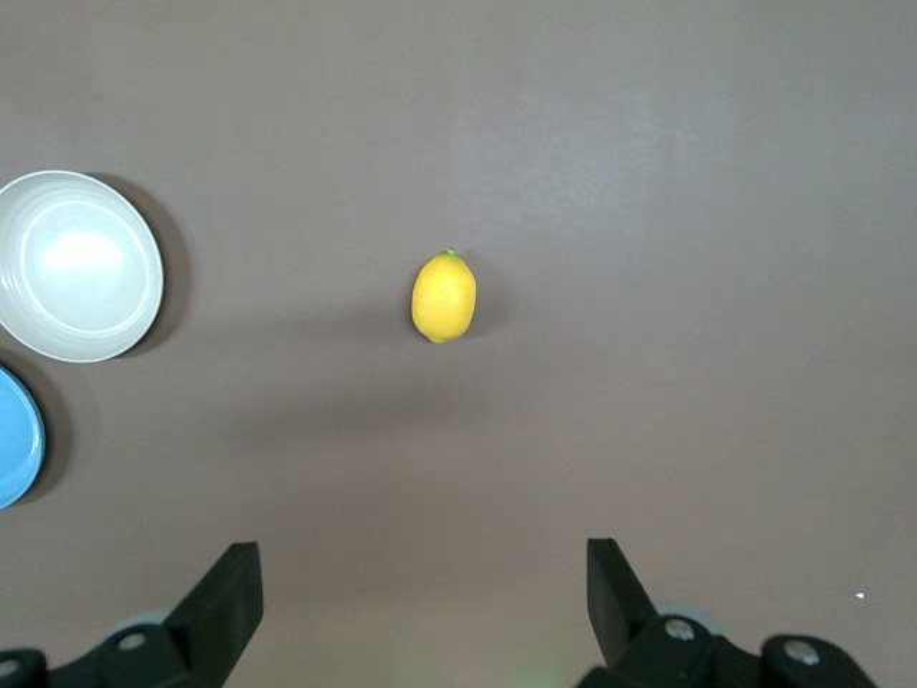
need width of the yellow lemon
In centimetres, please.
6.1

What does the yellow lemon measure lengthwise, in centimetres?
9.0

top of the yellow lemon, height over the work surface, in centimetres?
6.3

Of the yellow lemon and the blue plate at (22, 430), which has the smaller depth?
yellow lemon

